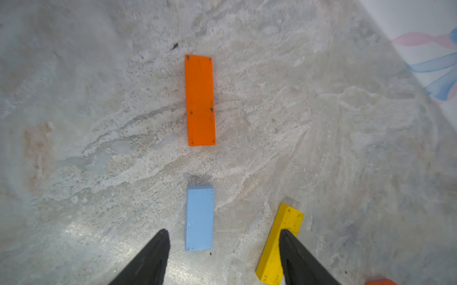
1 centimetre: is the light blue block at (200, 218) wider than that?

yep

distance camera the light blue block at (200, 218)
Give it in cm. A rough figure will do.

17 centimetres, roughly.

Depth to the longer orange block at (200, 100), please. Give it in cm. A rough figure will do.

The camera is 17 centimetres from the longer orange block at (200, 100).

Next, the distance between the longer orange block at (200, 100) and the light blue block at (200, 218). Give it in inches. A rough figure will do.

Roughly 5 inches.

